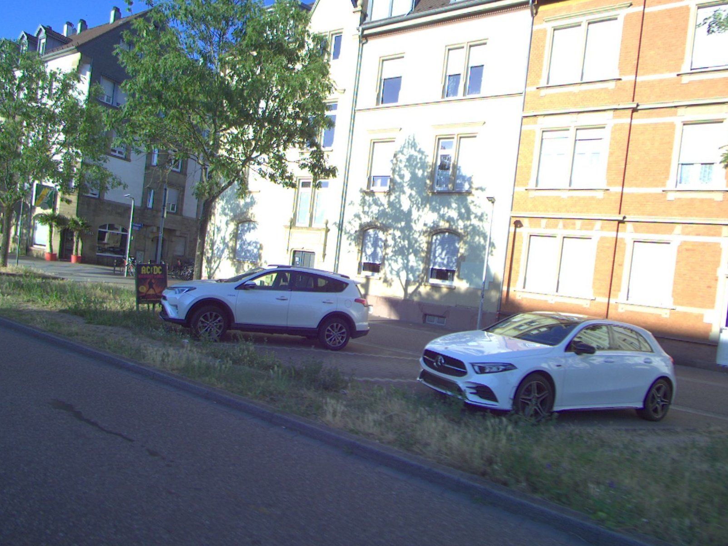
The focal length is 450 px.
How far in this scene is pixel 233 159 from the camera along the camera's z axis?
1165 centimetres

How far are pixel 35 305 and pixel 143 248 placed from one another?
3054 cm

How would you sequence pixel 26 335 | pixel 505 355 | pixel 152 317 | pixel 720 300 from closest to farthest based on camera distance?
pixel 505 355 < pixel 26 335 < pixel 152 317 < pixel 720 300

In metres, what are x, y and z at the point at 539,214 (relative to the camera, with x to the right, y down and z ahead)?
(6.11, -1.96, 15.66)

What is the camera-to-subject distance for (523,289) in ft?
52.1

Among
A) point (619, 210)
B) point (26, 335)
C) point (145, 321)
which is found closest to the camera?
point (26, 335)

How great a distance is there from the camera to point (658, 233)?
1407 cm

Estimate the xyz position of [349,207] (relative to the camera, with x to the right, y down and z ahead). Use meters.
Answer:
(-0.66, -2.79, 20.14)

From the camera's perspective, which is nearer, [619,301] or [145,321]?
[145,321]

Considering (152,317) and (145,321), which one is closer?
(145,321)

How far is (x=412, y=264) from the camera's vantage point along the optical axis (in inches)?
725

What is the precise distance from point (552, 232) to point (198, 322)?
39.9ft

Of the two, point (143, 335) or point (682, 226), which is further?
point (682, 226)

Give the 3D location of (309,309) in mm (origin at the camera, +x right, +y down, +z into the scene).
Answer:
(-1155, 750, 9562)

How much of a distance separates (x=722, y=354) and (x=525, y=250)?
6.41m

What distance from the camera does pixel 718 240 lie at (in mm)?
13295

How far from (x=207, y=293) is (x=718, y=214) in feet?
47.5

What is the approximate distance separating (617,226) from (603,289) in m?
1.99

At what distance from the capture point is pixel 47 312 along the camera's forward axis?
9660mm

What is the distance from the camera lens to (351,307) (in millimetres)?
10009

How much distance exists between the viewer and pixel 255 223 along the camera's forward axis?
76.9ft

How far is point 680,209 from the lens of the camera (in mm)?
13836

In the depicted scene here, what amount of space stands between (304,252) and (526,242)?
10020 mm
